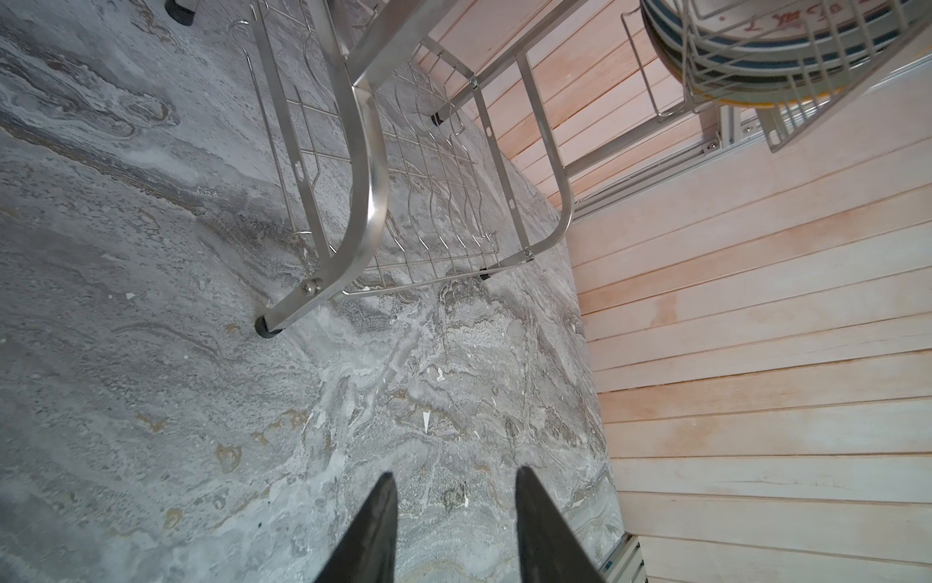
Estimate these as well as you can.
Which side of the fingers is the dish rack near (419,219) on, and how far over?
Left by 0.046 m
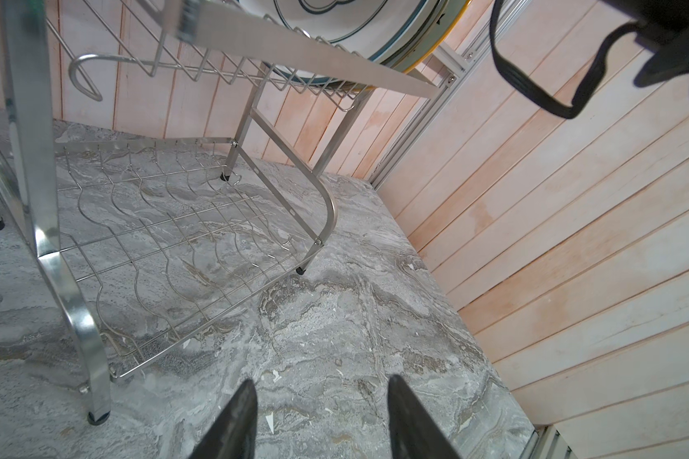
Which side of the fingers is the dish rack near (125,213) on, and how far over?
Left by 0.273 m
